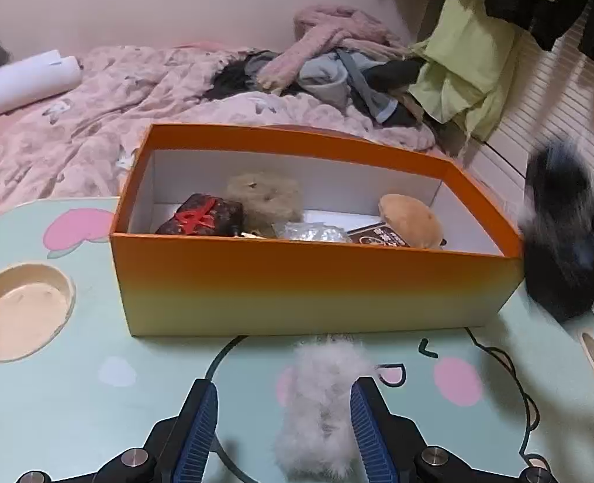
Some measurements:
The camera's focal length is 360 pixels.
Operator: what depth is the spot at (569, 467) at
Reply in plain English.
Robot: That's 0.158 m.
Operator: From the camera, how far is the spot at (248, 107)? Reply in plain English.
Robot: 0.634 m or so.
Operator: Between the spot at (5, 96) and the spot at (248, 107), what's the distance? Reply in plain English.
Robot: My estimate is 0.734 m.
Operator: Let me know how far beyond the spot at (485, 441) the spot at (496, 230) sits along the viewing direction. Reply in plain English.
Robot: Roughly 0.076 m.
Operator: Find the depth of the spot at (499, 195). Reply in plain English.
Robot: 0.855 m from the camera.
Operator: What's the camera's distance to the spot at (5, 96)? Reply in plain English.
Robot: 0.701 m.
